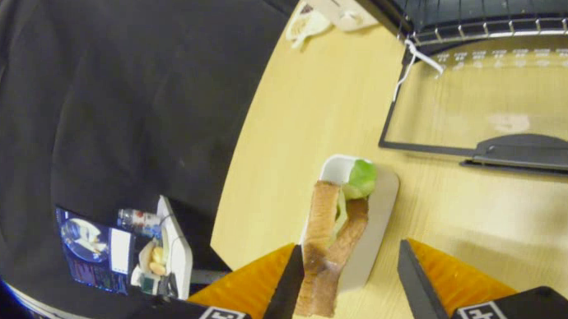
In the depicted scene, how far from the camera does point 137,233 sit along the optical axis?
844 millimetres

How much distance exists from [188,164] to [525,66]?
1042 millimetres

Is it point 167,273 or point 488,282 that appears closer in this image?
point 488,282

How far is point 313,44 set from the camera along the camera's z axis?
1.549 feet

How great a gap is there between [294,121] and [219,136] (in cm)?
61.4

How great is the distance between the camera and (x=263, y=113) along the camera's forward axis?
55.6 centimetres

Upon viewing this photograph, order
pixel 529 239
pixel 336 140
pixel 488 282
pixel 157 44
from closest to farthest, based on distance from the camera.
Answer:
pixel 488 282
pixel 529 239
pixel 336 140
pixel 157 44

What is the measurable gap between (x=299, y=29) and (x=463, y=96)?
0.389 meters

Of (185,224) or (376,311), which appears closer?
(376,311)

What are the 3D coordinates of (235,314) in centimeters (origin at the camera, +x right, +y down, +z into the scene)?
(-2.0, 5.8, 7.5)

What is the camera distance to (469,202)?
0.198 metres

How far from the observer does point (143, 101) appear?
83.0 cm

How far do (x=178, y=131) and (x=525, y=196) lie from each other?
98.5 cm

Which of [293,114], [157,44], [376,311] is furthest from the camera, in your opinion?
[157,44]

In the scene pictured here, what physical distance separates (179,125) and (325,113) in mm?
696

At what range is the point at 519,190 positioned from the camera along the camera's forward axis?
162 millimetres

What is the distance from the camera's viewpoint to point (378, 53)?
0.333 m

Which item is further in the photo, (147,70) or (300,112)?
(147,70)

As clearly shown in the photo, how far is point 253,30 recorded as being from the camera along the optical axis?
84.3 centimetres

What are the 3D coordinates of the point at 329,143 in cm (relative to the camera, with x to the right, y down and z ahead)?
(6.2, -2.5, 36.6)

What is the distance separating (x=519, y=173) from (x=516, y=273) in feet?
0.338

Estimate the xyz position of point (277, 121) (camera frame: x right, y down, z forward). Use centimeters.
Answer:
(-1.3, -8.0, 49.4)

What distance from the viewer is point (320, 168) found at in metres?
0.366
